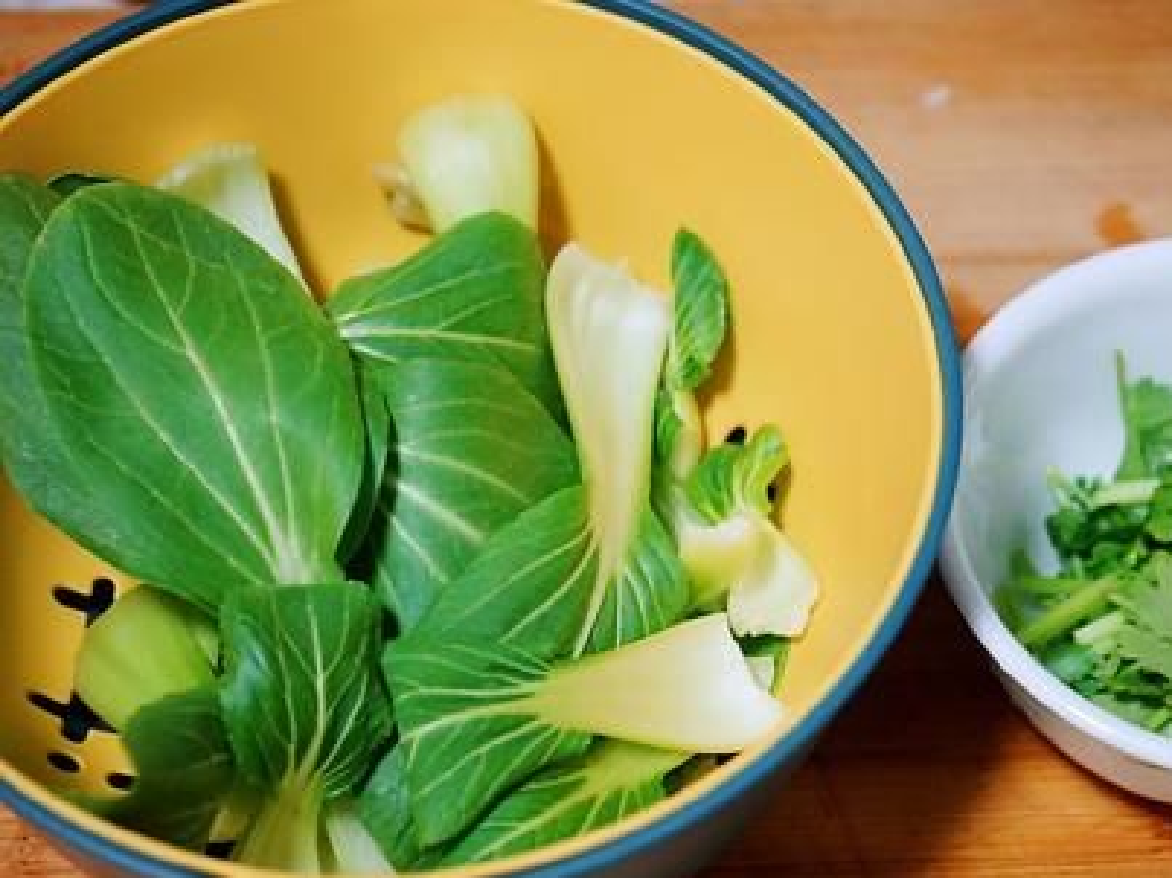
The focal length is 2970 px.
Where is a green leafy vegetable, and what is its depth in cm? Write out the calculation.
Pixel: (190, 396)
Endpoints: (88, 190), (283, 582)
Apparent size = sqrt((283 - 88)**2 + (582 - 190)**2) = 438 px
Actual size ~ 9.0 cm
Distance from the camera = focal length * actual size / apparent size = 2970 * 9.0 / 438 = 61.0 cm
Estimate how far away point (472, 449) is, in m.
0.623
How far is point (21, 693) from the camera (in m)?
0.625
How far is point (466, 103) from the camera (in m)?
0.660
